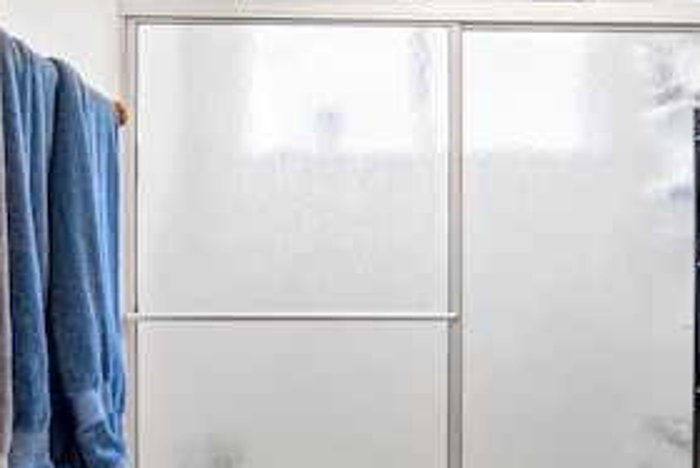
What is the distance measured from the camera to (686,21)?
182 centimetres

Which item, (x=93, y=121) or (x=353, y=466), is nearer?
(x=93, y=121)

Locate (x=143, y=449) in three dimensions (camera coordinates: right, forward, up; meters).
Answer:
(-0.48, 1.80, -0.50)

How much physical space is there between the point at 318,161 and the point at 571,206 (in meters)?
0.60

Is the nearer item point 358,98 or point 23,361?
point 23,361

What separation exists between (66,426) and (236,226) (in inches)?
29.3

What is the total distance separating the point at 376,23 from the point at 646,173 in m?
0.72

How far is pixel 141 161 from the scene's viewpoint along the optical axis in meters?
1.81

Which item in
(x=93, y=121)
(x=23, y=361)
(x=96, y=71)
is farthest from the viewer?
(x=96, y=71)

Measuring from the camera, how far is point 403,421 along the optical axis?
1811 millimetres

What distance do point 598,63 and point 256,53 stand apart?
2.63ft

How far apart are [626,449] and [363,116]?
39.4 inches

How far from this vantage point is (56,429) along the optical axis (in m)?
1.15

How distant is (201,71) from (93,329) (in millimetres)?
849

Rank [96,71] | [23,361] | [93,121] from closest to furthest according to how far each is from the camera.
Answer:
[23,361], [93,121], [96,71]

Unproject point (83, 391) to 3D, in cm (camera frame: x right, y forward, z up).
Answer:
(-38, 112, -23)

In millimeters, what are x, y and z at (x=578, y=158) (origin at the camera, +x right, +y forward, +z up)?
(541, 1827, 175)

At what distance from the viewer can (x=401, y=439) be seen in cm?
181

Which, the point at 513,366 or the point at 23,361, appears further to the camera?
the point at 513,366

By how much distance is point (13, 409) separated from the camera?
1026 millimetres

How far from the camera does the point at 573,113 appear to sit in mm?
1831

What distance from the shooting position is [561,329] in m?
1.81

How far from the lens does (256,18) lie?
5.95 feet
